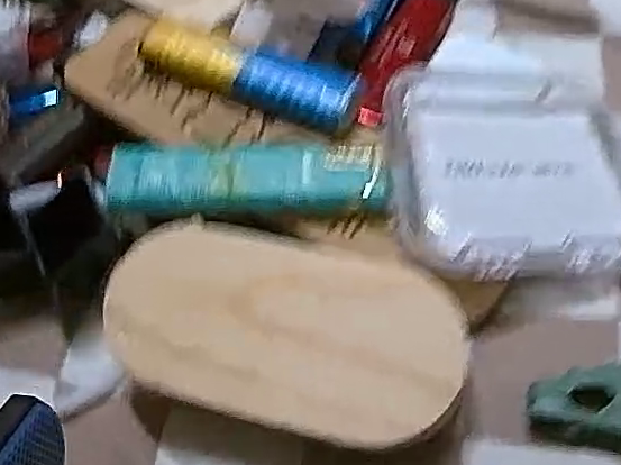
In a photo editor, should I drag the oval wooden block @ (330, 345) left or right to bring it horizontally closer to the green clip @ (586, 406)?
right
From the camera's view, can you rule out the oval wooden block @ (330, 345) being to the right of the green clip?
yes
